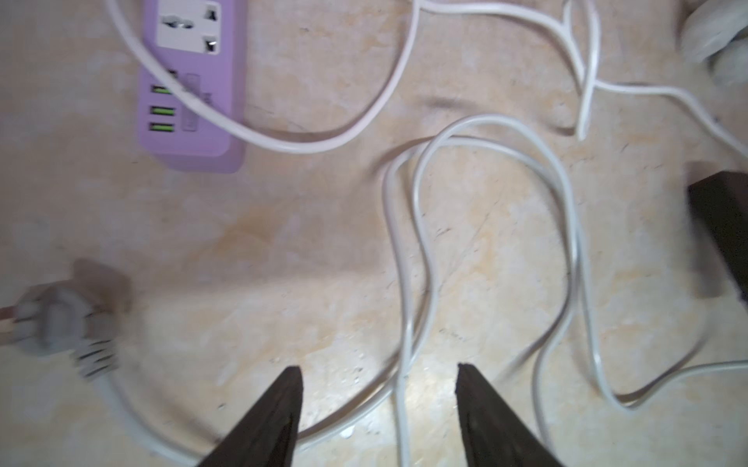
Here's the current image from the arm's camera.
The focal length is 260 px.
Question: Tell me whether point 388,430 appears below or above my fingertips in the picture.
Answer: Below.

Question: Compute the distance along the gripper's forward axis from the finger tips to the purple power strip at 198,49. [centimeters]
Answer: 12.9cm.

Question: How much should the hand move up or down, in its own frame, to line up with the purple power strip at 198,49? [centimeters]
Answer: 10.9cm up.

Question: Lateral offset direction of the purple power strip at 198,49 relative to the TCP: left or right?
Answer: Left.

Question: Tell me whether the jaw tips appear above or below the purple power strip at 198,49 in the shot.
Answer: Below.

